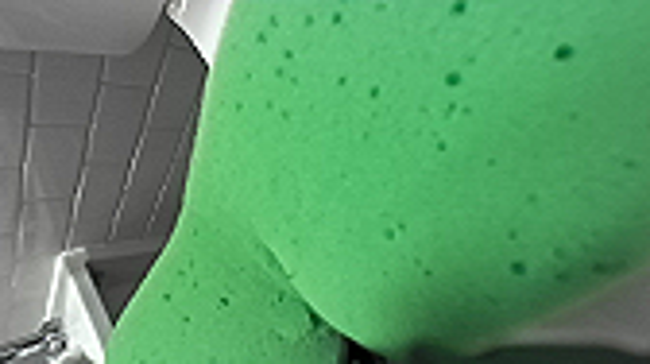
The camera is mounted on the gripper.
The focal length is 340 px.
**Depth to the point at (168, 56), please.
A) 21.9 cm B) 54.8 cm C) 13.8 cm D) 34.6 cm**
B

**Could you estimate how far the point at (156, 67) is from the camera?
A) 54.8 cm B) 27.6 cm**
A

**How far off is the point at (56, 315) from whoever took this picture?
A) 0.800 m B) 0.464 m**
A

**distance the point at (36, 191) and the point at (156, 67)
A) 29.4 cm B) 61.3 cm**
A

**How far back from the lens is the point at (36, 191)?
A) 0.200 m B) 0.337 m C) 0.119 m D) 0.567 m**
D

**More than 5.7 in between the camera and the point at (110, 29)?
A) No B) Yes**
B

